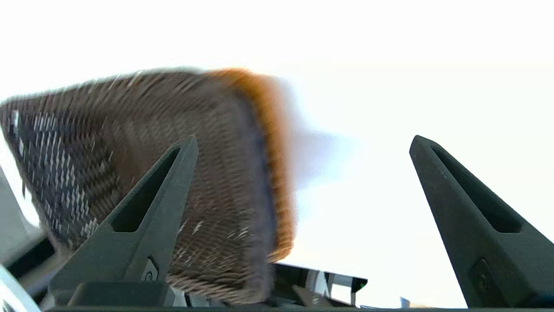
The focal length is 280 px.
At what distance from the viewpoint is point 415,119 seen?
12.44 inches

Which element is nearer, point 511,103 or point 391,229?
point 511,103

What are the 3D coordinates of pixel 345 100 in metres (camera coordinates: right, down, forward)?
(0.081, -0.069, 0.336)

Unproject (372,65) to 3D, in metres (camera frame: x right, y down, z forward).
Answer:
(0.108, -0.105, 0.315)

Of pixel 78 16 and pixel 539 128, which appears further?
pixel 78 16

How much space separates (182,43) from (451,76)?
33.8cm

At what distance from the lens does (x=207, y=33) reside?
0.371 m

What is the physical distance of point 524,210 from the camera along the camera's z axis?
303 millimetres

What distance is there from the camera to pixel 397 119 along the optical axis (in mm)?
323

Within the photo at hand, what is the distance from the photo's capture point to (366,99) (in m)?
0.328

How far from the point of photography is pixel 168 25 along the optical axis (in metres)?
0.386

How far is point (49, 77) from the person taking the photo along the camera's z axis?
0.483 meters

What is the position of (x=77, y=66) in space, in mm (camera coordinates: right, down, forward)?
(-331, -151, 458)

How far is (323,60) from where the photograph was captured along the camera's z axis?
33.1 centimetres

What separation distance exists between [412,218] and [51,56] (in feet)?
2.025

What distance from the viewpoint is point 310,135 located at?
1.192 feet

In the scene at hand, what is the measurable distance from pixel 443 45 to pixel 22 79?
26.57 inches

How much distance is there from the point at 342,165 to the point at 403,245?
0.132m

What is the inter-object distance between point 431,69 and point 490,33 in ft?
0.189

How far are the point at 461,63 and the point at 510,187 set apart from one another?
14.5 cm

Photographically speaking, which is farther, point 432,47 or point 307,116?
point 307,116
